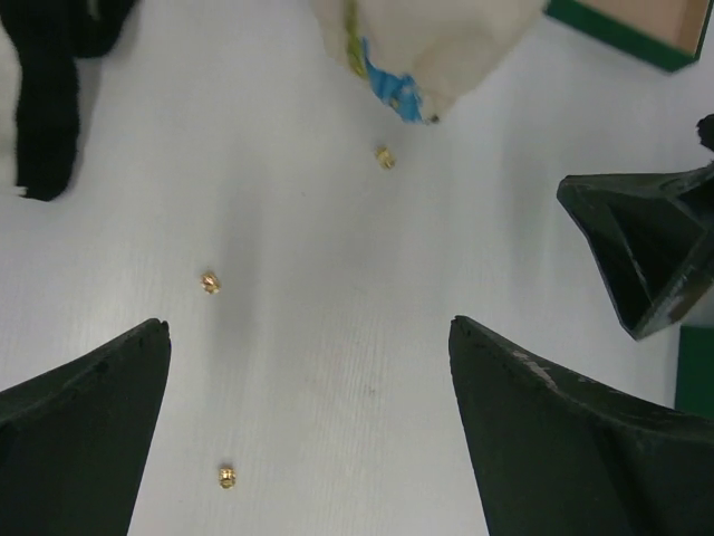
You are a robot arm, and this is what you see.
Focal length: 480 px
Prompt: Would the gold bead at <209, 279> have to move leftward in the picture to reach its centre?
Response: no

Prompt: Quick one: tapping the gold stud at <386, 161> to move it farther from the gold bead at <209, 279>. right or left side, as seen in the image?
Response: left

Prompt: To tow the green box at <655, 28> toward the nearer side edge of the picture, do you pull it left?
Response: no

